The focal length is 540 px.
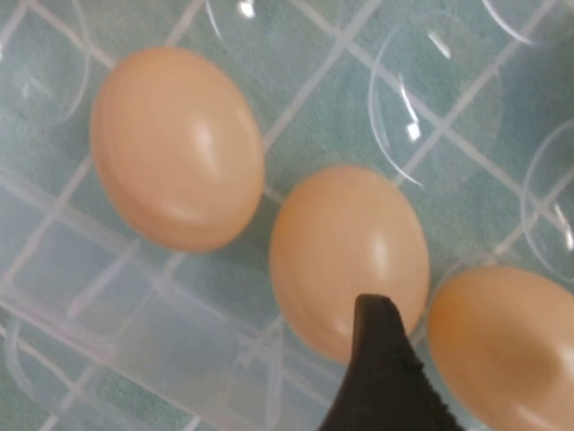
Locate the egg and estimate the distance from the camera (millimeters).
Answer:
(349, 256), 133 millimeters

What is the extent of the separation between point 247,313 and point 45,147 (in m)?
0.083

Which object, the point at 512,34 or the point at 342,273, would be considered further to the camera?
the point at 512,34

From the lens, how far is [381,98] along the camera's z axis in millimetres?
162

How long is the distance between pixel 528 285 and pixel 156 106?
10.5 cm

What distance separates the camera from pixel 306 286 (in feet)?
0.445

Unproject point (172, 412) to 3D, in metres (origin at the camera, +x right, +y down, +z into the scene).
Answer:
(-0.040, 0.067, 0.192)

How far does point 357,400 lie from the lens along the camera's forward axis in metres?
0.071

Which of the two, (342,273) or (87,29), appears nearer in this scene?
(342,273)

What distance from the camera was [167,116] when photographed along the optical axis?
129 millimetres

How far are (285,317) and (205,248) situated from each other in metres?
0.028

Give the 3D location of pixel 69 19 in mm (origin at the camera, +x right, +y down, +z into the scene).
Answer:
(-65, -59, 162)

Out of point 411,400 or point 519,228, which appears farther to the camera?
point 519,228

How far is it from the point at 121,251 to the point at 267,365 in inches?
2.43

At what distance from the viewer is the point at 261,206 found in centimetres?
17.1

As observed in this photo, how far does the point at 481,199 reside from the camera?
0.551 ft

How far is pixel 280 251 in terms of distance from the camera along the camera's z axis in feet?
0.463

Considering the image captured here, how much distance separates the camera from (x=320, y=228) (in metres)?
0.135
